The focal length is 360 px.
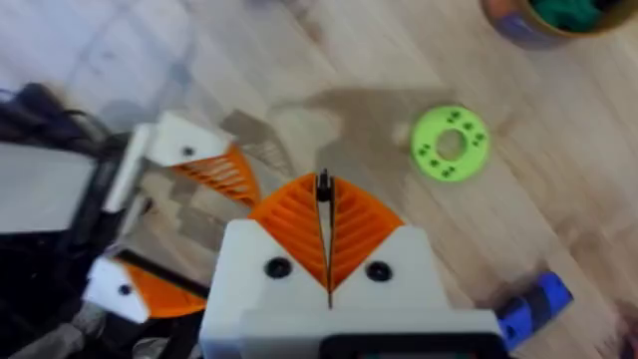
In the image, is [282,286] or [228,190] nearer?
[282,286]

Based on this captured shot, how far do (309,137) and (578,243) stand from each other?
369 mm

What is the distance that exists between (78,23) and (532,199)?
588 millimetres

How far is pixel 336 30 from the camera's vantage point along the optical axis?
42.2 centimetres

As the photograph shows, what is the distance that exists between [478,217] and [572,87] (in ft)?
0.62

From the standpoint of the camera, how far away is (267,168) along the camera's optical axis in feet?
1.50

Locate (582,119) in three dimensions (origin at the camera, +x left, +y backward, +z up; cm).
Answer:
(-31.1, -43.6, 6.6)

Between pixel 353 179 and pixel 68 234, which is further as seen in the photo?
pixel 353 179

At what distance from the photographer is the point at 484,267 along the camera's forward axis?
47.5cm

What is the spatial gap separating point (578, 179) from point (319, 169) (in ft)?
1.05

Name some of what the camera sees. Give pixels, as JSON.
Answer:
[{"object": "bucket", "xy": [543, 21]}]

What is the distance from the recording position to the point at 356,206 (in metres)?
0.17

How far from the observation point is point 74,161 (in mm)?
252

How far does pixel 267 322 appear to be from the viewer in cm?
10.2

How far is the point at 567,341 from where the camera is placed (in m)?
0.49

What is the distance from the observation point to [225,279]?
0.13 metres

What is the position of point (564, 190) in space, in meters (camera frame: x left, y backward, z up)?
(-0.300, -0.453, -0.021)

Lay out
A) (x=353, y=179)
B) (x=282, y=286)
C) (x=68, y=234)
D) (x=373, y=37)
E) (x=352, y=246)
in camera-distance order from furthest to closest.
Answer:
(x=353, y=179), (x=373, y=37), (x=68, y=234), (x=352, y=246), (x=282, y=286)
